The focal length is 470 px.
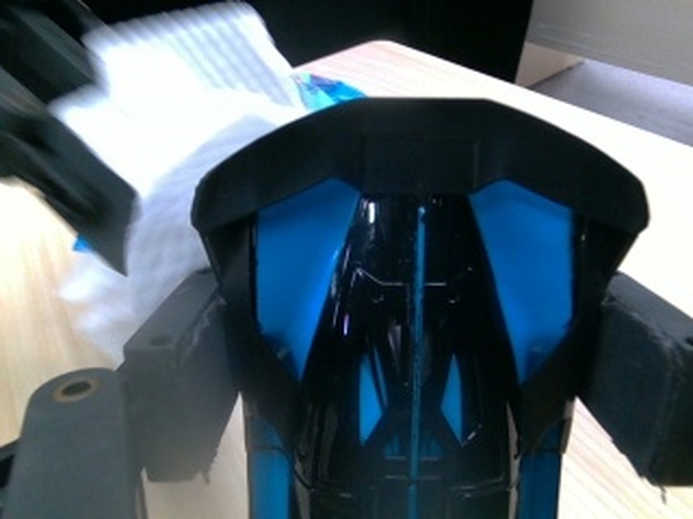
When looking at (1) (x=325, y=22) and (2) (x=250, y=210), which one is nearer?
(2) (x=250, y=210)

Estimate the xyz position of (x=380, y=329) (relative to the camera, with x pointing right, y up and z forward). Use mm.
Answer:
(5, -11, 73)

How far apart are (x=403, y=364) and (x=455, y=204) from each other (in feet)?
0.085

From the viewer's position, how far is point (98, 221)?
0.110 meters

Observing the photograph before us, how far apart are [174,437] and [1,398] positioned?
0.269m

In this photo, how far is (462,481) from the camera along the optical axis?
0.075 meters

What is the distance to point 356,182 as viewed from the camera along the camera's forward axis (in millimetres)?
66

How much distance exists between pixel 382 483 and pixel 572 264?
1.80 inches

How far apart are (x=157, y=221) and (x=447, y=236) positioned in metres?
0.069

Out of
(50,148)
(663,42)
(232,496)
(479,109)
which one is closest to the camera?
(479,109)

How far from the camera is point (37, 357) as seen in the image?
0.286 m

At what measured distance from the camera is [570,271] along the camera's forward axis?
0.071 metres

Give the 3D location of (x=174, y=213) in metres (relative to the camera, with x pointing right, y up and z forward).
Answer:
(-0.039, 0.010, 0.107)

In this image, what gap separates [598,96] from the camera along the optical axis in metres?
1.756

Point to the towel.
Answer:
(170, 111)

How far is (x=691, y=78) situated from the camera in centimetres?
144.2

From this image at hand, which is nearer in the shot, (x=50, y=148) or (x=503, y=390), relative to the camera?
(x=503, y=390)

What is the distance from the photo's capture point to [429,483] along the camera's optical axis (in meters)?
0.075
